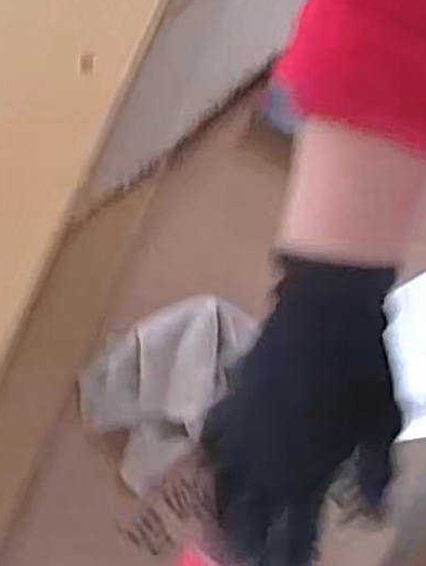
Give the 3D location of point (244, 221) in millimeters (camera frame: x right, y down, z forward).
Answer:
(28, -52, 668)

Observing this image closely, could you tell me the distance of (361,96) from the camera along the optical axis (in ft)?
1.017

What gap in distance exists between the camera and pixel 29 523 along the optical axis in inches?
24.77

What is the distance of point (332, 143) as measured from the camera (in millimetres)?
328

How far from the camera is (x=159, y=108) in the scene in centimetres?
67.9

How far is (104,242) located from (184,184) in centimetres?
8.1

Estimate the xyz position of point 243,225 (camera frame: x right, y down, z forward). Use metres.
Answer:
(0.027, -0.049, 0.668)

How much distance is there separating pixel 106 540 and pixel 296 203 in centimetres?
38.7

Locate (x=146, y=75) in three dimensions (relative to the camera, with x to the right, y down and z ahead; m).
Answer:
(-0.053, -0.174, 0.674)

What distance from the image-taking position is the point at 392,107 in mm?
312

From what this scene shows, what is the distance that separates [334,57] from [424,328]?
0.765 ft

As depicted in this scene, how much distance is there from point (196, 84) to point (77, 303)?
0.694 feet

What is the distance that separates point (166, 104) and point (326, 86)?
0.381 metres

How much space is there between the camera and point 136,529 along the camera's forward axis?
2.011ft

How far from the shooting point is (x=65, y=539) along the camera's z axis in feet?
2.057

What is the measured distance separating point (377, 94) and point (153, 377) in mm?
323

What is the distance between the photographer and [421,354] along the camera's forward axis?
0.487 metres

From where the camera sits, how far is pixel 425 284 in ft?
1.624
